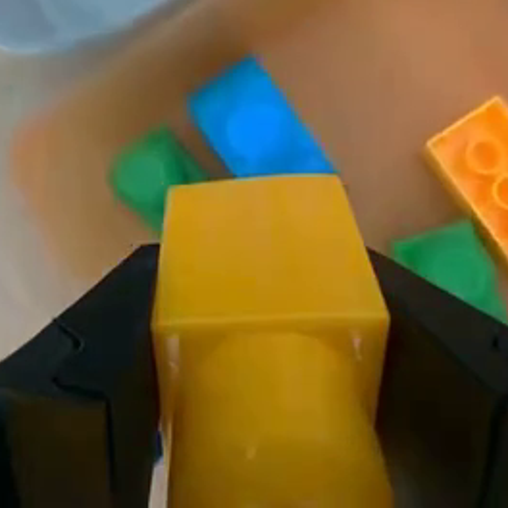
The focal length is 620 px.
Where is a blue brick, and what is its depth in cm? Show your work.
Location: (243, 114)
Edges: (226, 160), (293, 112)
Apparent size = √((293 − 226)² + (160 − 112)²) = 82 px
Real size ≈ 2.8 cm
Depth = focal length × real size / apparent size = 620 × 2.8 / 82 = 21.2 cm
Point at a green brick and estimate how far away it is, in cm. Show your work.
Location: (152, 168)
Edges: (127, 205), (181, 146)
Apparent size = √((181 − 127)² + (205 − 146)²) = 80 px
Real size ≈ 3.0 cm
Depth = focal length × real size / apparent size = 620 × 3.0 / 80 = 23.2 cm
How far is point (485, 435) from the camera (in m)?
0.061
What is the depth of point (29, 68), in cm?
28.7
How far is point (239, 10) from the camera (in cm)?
22.4
